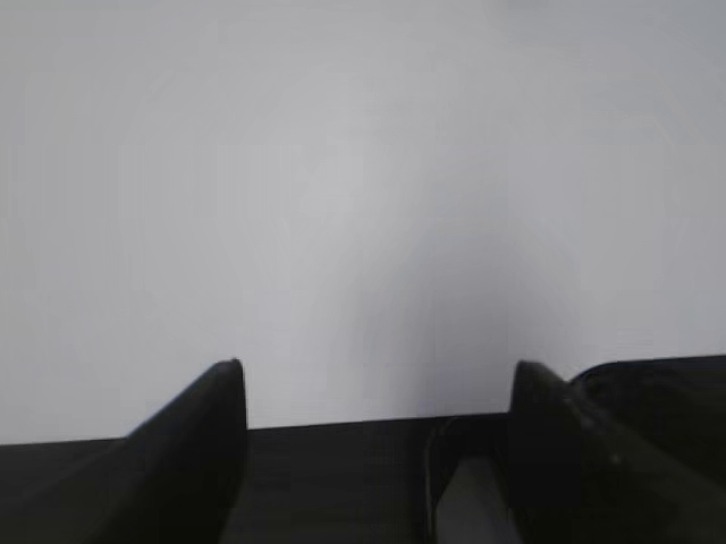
**What is the distance between the camera and the surface at [720, 195]?
[A] 221 millimetres
[B] 333 millimetres**
[B]

**How do the surface at [134, 325] and the surface at [135, 491] compare, which is closer to the camera?
[A] the surface at [134, 325]
[B] the surface at [135, 491]**
[B]

**How far is it from the surface at [134, 325] over to the surface at [720, 195]?
[A] 548 millimetres
[B] 359 millimetres
[C] 234 millimetres**
[B]

**Find the distance between the surface at [287, 176] and the camera.
[A] 345 millimetres
[B] 233 millimetres
[C] 512 millimetres**
[A]

**If I'm looking through this camera, how far away is the surface at [245, 23]?
[A] 355 millimetres
[B] 597 millimetres
[C] 125 millimetres
[D] 211 millimetres**
[A]

**Does the surface at [296, 74] lie beyond 200 millimetres of the camera?
[A] Yes
[B] No**
[A]

**distance camera the surface at [245, 109]
[A] 558 millimetres
[B] 350 millimetres**
[B]

**How far do you reckon the surface at [245, 23] is from the surface at [245, 109]?
[A] 92 millimetres
[B] 55 millimetres
[C] 20 millimetres
[D] 33 millimetres**
[B]

